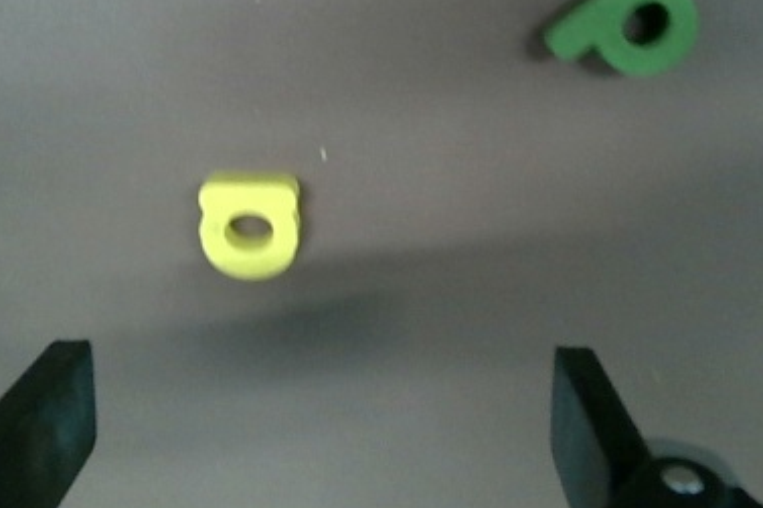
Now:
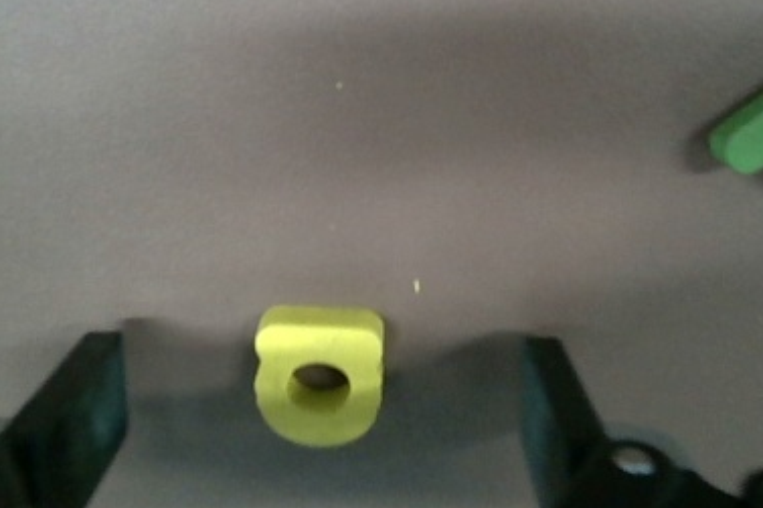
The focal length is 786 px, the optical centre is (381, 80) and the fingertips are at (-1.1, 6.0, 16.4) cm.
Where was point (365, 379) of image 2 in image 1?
[285, 226]
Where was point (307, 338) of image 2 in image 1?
[239, 194]
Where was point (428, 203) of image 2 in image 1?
[329, 89]
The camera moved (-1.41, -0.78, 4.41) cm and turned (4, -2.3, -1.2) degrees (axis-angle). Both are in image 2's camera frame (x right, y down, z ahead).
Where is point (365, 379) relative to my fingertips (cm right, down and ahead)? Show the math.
Same point in image 1: (285, 226)
Lens distortion: small
Corrected for the turn = (285, 226) rotated by (-4, 2.3, 1.2) degrees = (312, 281)
Parallax in y = 281 - 379 = -98 px
Pixels from centre = 281 - 80 = 201 px
Depth = (focal length * move down - pixels from centre * move ahead) / parallax = (786 * (-0.78) - 201 * 4.41) / (-98) = (-613.08 - 886.41) / (-98) = -1499.49 / (-98) = 15.3 cm
Right of the camera = (x - centre x) * depth / focal length = (365 - 381) * 15.3 / 786 = -0.3 cm
Down from the camera = (y - centre y) * depth / focal length = (379 - 80) * 15.3 / 786 = 5.8 cm
Offset = (right, down, depth) - fingertips = (-0.3, 5.8, 15.3) - (-1.1, 6.0, 16.4) = (0.8, -0.2, -1.1) cm
Between the fingers? yes
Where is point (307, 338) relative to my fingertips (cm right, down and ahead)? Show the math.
Same point in image 1: (239, 194)
Lens distortion: small
Corrected for the turn = (239, 194) rotated by (-4, 2.3, 1.2) degrees = (267, 247)
Parallax in y = 247 - 338 = -91 px
Pixels from centre = 247 - 80 = 167 px
Depth = (focal length * move down - pixels from centre * move ahead) / parallax = (786 * (-0.78) - 167 * 4.41) / (-91) = (-613.08 - 736.47) / (-91) = -1349.55 / (-91) = 14.8 cm
Right of the camera = (x - centre x) * depth / focal length = (307 - 381) * 14.8 / 786 = -1.4 cm
Down from the camera = (y - centre y) * depth / focal length = (338 - 80) * 14.8 / 786 = 4.9 cm
Offset = (right, down, depth) - fingertips = (-1.4, 4.9, 14.8) - (-1.1, 6.0, 16.4) = (-0.3, -1.1, -1.6) cm
Between the fingers? maybe
